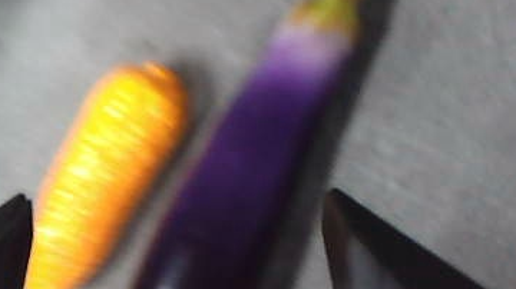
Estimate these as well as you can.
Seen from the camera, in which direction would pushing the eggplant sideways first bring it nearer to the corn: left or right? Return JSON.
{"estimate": "left"}

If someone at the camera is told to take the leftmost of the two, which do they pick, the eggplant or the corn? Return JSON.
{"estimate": "the corn"}

